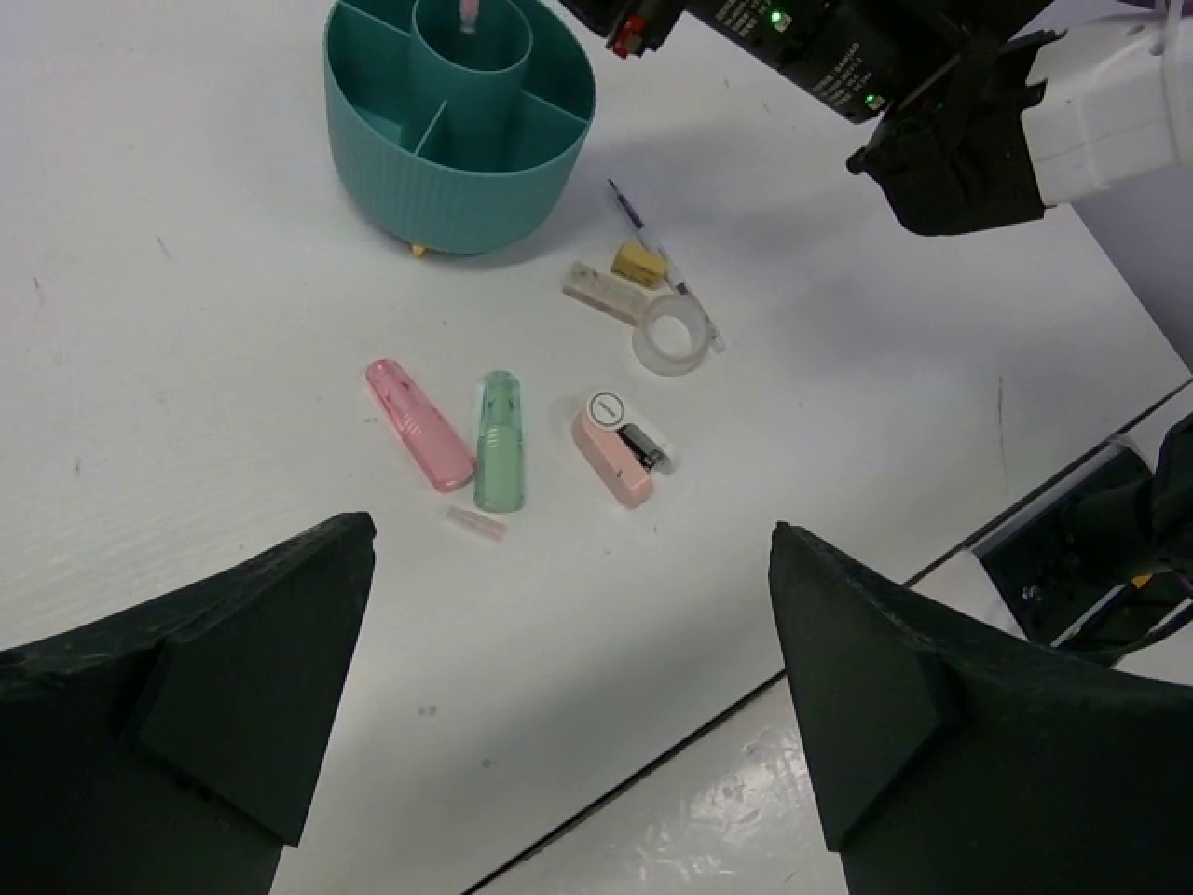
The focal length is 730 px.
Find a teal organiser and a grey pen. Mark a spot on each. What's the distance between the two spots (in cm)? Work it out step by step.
Teal organiser: pixel (457, 129), depth: about 40.1 cm
Grey pen: pixel (647, 237), depth: about 51.1 cm
Offset across the image: about 11.6 cm
Depth offset = 51.1 - 40.1 = 11.0 cm
Distance = sqrt(offset across the image^2 + depth offset^2) = sqrt(11.6^2 + 11.0^2) = 16.0 cm
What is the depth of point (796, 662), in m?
0.126
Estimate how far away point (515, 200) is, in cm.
40.4
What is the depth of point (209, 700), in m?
0.088
